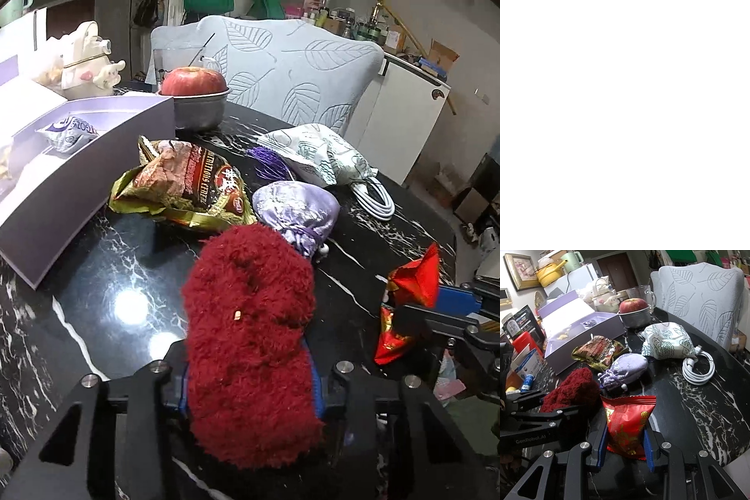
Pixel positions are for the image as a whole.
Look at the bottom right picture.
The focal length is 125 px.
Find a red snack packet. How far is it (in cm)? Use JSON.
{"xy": [628, 424], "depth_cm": 9.8}
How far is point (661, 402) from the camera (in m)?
0.155
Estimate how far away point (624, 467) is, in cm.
11.6
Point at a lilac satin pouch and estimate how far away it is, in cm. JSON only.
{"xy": [628, 369], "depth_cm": 16.9}
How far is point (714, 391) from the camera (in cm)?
13.7
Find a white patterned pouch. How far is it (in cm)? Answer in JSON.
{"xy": [668, 341], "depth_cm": 17.7}
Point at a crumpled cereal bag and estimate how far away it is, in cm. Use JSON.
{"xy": [600, 350], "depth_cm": 23.1}
